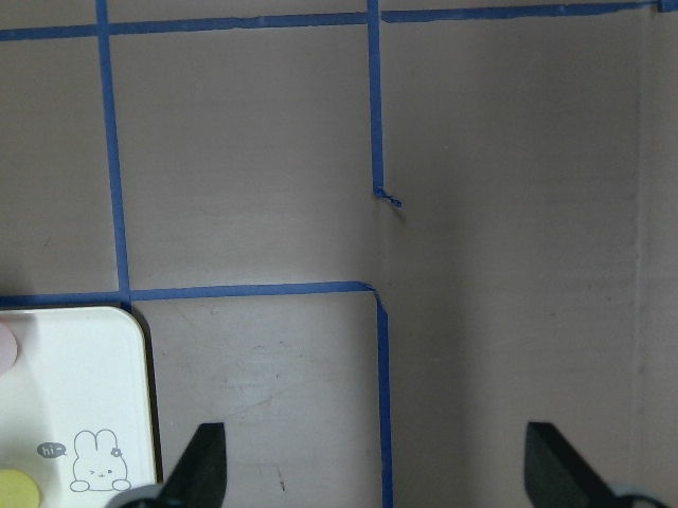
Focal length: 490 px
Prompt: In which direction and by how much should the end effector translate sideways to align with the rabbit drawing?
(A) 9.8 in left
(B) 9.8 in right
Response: (A)

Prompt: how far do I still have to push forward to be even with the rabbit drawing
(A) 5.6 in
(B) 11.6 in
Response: (B)

